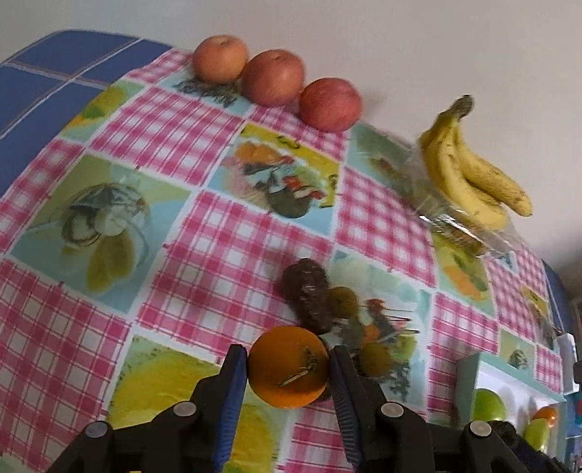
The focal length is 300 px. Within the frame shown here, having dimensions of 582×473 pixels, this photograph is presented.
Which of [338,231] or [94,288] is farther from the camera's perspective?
[338,231]

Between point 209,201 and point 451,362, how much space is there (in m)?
0.276

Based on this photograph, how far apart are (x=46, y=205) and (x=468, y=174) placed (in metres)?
0.444

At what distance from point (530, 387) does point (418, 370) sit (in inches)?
8.37

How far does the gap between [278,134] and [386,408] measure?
1.003ft

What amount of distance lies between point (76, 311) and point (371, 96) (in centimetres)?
44.2

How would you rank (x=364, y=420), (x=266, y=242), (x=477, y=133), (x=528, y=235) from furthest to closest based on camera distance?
(x=528, y=235) → (x=477, y=133) → (x=266, y=242) → (x=364, y=420)

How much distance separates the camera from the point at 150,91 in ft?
0.958

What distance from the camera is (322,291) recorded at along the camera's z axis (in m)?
0.207

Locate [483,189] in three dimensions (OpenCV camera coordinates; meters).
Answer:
(0.257, -0.071, 0.341)

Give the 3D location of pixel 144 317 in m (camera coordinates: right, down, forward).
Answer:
(-0.096, 0.051, 0.175)

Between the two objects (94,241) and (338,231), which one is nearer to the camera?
(94,241)

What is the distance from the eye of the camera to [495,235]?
12.36 inches

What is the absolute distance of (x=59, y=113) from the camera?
0.236 meters

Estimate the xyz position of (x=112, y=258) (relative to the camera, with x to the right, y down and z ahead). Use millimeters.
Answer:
(-127, 13, 186)

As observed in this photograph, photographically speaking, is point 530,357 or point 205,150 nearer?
point 205,150

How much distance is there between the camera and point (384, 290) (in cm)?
26.1

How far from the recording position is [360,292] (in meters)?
0.251

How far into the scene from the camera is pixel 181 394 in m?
0.158

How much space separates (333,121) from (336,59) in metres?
0.121

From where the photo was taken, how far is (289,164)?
0.300m

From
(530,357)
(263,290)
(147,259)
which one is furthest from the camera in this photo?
(530,357)

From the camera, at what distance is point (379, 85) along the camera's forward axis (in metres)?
0.388
